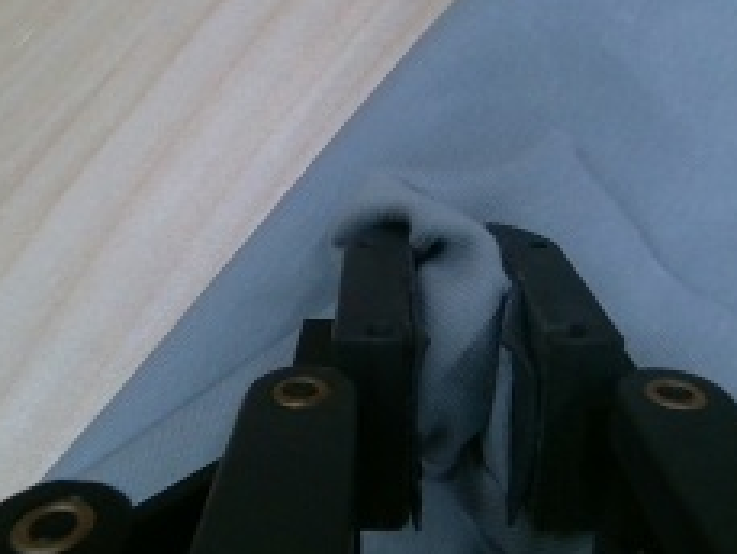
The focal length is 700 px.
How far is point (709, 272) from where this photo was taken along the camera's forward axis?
10.6cm

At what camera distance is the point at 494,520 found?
91 millimetres

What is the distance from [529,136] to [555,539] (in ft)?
0.212

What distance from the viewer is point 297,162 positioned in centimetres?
13.7

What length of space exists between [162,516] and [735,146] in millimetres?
100

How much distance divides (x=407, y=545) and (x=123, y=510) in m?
0.040

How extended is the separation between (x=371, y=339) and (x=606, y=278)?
1.82 inches

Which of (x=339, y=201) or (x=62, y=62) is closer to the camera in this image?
(x=339, y=201)

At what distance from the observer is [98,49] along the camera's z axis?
152mm

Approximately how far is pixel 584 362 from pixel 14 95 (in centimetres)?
13.4

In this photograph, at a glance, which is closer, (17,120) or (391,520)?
(391,520)

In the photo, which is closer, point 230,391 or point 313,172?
point 230,391

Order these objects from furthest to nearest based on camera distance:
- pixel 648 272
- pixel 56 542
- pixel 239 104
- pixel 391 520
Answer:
pixel 239 104 > pixel 648 272 > pixel 391 520 > pixel 56 542

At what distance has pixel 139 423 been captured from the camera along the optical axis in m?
0.099

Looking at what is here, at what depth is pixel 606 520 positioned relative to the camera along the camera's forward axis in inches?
3.11

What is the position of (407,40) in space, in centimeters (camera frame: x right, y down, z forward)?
(0.8, -5.0, 14.5)

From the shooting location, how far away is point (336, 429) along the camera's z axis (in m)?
0.068

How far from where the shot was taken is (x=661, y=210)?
0.110 metres

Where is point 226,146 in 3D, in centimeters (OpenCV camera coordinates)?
(-2.8, -2.6, 14.0)

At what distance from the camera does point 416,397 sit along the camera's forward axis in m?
0.086

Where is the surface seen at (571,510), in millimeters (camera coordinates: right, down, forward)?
(24, 27, 82)

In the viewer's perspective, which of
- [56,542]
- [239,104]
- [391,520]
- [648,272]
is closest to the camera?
[56,542]
